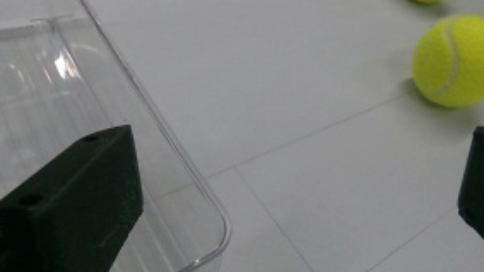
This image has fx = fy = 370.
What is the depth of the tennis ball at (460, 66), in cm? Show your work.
Real size ~ 6.3 cm
Edges: (460, 16), (460, 106)
Apparent size = 106 - 16 = 90 px
Distance from the camera = focal length * real size / apparent size = 370 * 6.3 / 90 = 25.9 cm
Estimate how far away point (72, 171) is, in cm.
7.2
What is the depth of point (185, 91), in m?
0.250
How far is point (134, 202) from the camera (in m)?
0.094
